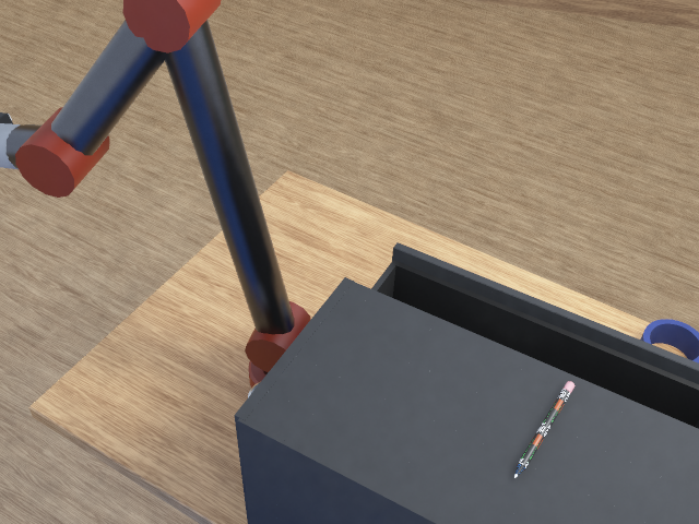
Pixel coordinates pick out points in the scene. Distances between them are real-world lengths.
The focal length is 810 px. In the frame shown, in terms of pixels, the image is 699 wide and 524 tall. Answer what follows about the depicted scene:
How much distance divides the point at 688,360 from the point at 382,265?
58.6cm

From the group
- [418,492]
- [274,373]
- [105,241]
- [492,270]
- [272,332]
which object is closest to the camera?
[418,492]

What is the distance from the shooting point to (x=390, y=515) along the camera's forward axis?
31.98 inches

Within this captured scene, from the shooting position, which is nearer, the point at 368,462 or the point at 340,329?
the point at 368,462

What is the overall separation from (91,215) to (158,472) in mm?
1827

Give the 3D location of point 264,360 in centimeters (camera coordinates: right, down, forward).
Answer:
(-11.9, 13.9, 114.5)

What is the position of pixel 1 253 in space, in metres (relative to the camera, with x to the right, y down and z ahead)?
(-1.128, -0.027, 2.633)

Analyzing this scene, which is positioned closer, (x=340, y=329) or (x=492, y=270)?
(x=340, y=329)

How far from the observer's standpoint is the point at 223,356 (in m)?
1.26

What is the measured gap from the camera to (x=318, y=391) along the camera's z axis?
0.88 metres

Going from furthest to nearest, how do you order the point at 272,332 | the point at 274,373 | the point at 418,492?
the point at 272,332 → the point at 274,373 → the point at 418,492

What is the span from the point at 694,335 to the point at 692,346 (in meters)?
0.02

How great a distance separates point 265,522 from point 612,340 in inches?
18.56

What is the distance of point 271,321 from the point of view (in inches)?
43.43

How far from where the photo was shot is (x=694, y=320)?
2516 mm

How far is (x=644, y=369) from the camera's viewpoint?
38.03 inches

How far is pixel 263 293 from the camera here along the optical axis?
3.505 ft

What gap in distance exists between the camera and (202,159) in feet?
3.07

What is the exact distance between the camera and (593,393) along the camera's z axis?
890 mm

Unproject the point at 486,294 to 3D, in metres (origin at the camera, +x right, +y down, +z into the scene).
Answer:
(0.174, 0.041, 1.033)

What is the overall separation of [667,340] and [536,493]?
0.60 m

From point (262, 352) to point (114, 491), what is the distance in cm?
112.6

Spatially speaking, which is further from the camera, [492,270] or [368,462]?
[492,270]
